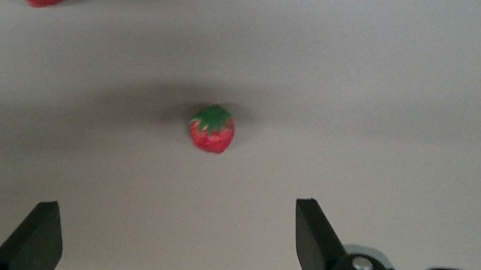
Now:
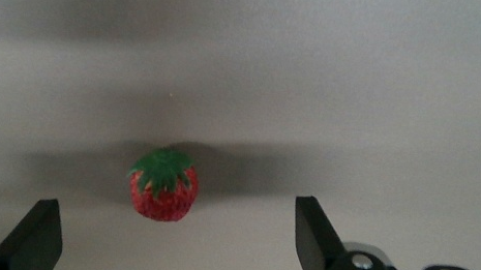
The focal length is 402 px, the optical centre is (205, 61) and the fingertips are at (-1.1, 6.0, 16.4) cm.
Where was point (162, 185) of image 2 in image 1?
[213, 130]
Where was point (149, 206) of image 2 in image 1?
[203, 142]
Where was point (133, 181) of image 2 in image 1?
[194, 126]
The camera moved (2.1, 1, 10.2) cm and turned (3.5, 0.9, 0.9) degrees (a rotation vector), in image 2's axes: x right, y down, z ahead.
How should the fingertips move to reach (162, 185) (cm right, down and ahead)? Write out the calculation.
In image 1: (213, 130)
Lens distortion: small
Without the rotation = (213, 130) rotated by (-3.5, -0.9, -0.9) degrees = (208, 155)
Disparity in x = 208 - 162 = 46 px
Pixels from centre = 208 - 205 = 3 px
Depth = (focal length * move right - pixels from centre * move ahead) / disparity = (402 * 2.1 - 3 * 10.2) / 46 = (844.2 - 30.6) / 46 = 813.6 / 46 = 17.7 cm
Right of the camera = (x - centre x) * depth / focal length = (162 - 205) * 17.7 / 402 = -1.9 cm
Down from the camera = (y - centre y) * depth / focal length = (185 - 61) * 17.7 / 402 = 5.5 cm
Offset = (right, down, depth) - fingertips = (-1.9, 5.5, 17.7) - (-1.1, 6.0, 16.4) = (-0.8, -0.5, 1.3) cm
If I closed now, would that point be between the fingertips? maybe
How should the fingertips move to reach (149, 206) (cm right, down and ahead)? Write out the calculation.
In image 1: (203, 142)
Lens distortion: small
Without the rotation = (203, 142) rotated by (-3.5, -0.9, -0.9) degrees = (198, 168)
Disparity in x = 198 - 149 = 49 px
Pixels from centre = 198 - 205 = -7 px
Depth = (focal length * move right - pixels from centre * move ahead) / disparity = (402 * 2.1 - (-7) * 10.2) / 49 = (844.2 - (-71.4)) / 49 = 915.6 / 49 = 18.7 cm
Right of the camera = (x - centre x) * depth / focal length = (149 - 205) * 18.7 / 402 = -2.6 cm
Down from the camera = (y - centre y) * depth / focal length = (206 - 61) * 18.7 / 402 = 6.7 cm
Offset = (right, down, depth) - fingertips = (-2.6, 6.7, 18.7) - (-1.1, 6.0, 16.4) = (-1.5, 0.7, 2.3) cm
If I closed now, would that point be between the fingertips? no
